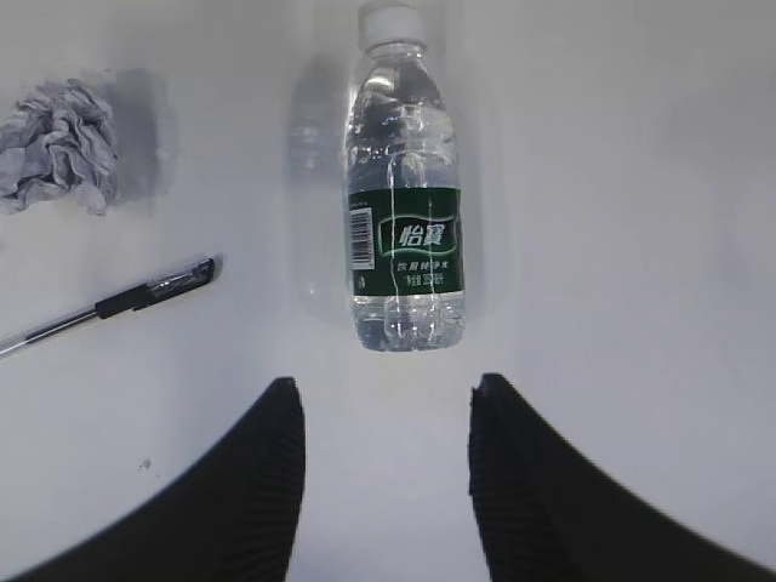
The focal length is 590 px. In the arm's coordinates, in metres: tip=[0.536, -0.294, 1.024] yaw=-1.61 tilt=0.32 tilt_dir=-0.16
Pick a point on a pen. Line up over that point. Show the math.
Pen: at (176, 284)
Where the gripper would land: (365, 277)
Offset right in the picture ≈ -0.106 m
Offset up in the picture ≈ -0.008 m
Picture right, in the arm's axes = (cos(yaw), sin(yaw)) = (cos(-1.61), sin(-1.61)) = (-0.039, -0.999)
Picture up, in the arm's axes = (-sin(yaw), cos(yaw)) = (0.999, -0.039)
Move = offset right × picture right + offset up × picture up = -0.106 × (-0.039, -0.999) + (-0.008) × (0.999, -0.039) = (-0.004, 0.106) m
Goal = tip + move = (0.536, -0.294) + (-0.004, 0.106) = (0.532, -0.188) m
Distance to move = √((-0.004)² + 0.106²) = 0.106 m
Lined up to begin with (within 0.02 m)? 0.106 ≥ 0.02, so no
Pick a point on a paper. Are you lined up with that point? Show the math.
Paper: at (57, 138)
Where the gripper would land: (365, 277)
Offset right in the picture ≈ -0.154 m
Offset up in the picture ≈ 0.070 m
Picture right, in the arm's axes = (cos(yaw), sin(yaw)) = (cos(-1.61), sin(-1.61)) = (-0.039, -0.999)
Picture up, in the arm's axes = (-sin(yaw), cos(yaw)) = (0.999, -0.039)
Move = offset right × picture right + offset up × picture up = -0.154 × (-0.039, -0.999) + 0.070 × (0.999, -0.039) = (0.076, 0.151) m
Goal = tip + move = (0.536, -0.294) + (0.076, 0.151) = (0.612, -0.143) m
Distance to move = √(0.076² + 0.151²) = 0.169 m
Lined up (within 0.02 m)? 0.169 ≥ 0.02, so no
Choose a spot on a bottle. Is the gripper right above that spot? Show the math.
Bottle: at (403, 150)
Where the gripper would land: (365, 277)
Offset right in the picture ≈ 0.020 m
Offset up in the picture ≈ 0.064 m
Picture right, in the arm's axes = (cos(yaw), sin(yaw)) = (cos(-1.61), sin(-1.61)) = (-0.039, -0.999)
Picture up, in the arm's axes = (-sin(yaw), cos(yaw)) = (0.999, -0.039)
Move = offset right × picture right + offset up × picture up = 0.020 × (-0.039, -0.999) + 0.064 × (0.999, -0.039) = (0.063, -0.022) m
Goal = tip + move = (0.536, -0.294) + (0.063, -0.022) = (0.599, -0.316) m
Distance to move = √(0.063² + (-0.022)²) = 0.067 m
Lined up (within 0.02 m)? 0.067 ≥ 0.02, so no
